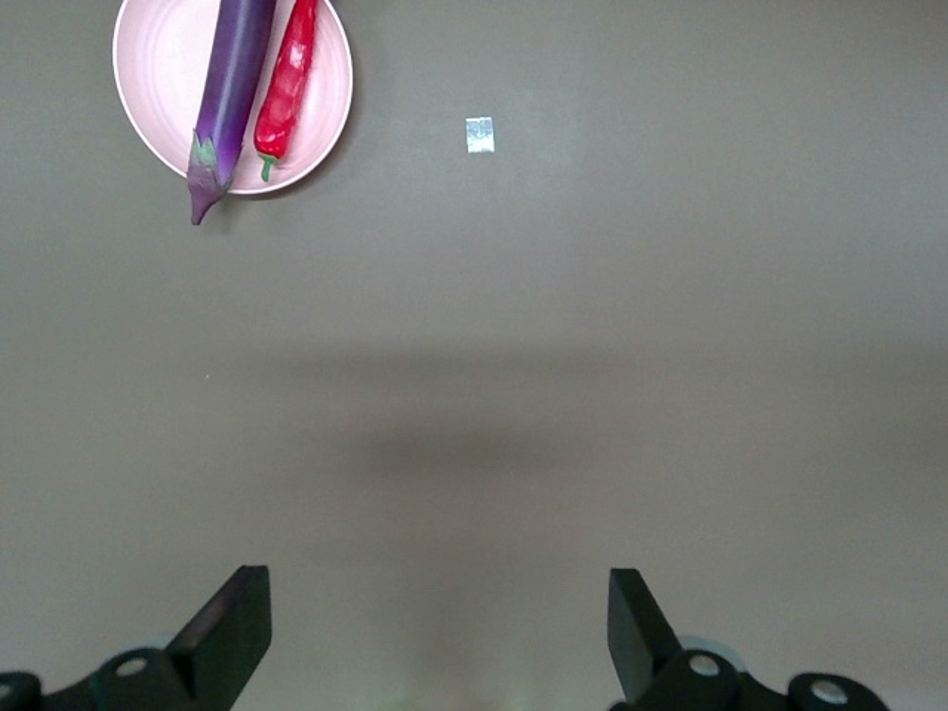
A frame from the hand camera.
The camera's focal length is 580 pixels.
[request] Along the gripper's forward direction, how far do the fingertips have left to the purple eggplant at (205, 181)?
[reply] 325 mm.
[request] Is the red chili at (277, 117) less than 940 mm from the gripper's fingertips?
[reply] Yes.
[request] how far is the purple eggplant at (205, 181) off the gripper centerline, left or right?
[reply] Left 217 mm.
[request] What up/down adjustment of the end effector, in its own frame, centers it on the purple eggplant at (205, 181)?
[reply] Up 184 mm.
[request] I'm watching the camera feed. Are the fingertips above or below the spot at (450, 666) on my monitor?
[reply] Above.
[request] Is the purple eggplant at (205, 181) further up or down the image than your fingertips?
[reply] Up.
